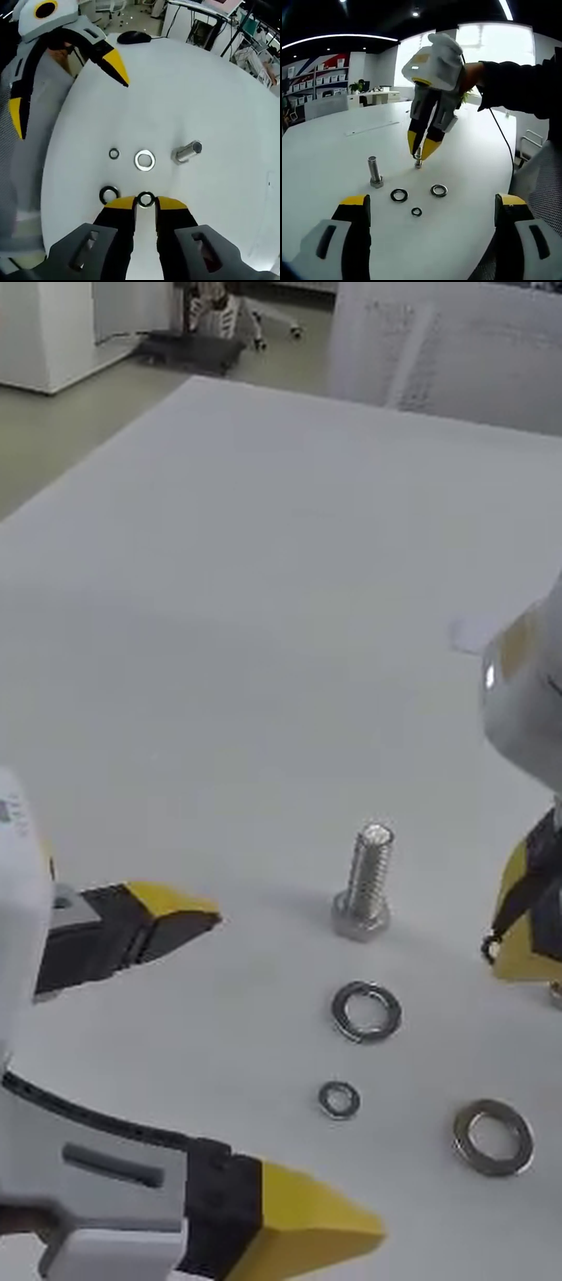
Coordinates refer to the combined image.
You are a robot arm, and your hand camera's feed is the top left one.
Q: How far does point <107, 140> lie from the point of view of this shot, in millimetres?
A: ~208 millimetres
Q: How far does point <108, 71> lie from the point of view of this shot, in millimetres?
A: ~133 millimetres
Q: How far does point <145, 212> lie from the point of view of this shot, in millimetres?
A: ~176 millimetres
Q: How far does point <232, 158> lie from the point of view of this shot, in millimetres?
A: ~212 millimetres
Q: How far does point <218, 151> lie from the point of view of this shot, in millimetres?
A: ~215 millimetres
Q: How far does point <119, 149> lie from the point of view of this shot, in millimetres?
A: ~204 millimetres
